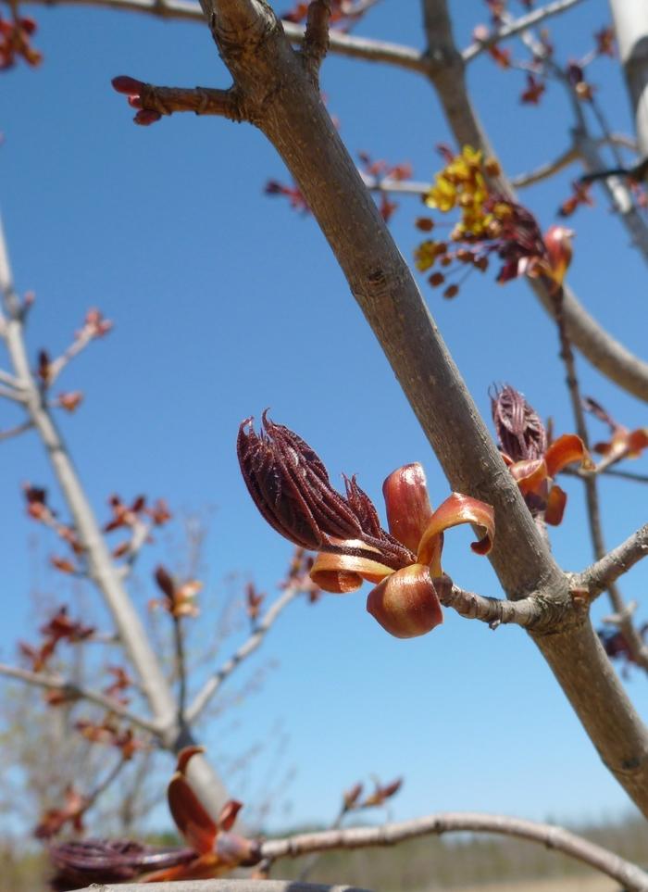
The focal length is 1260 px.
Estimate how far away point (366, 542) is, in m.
0.13
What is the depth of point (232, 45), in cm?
12.7
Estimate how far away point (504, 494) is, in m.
0.14
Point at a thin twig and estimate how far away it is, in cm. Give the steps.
Location: (239, 654)
Edges: (185, 719), (296, 587)
Apparent span = √((296 - 185)² + (719 - 587)²) = 172 px
Actual span ≈ 6.0 cm
Depth = focal length × actual span / apparent span = 1260 × 6.0 / 172 = 44.0 cm
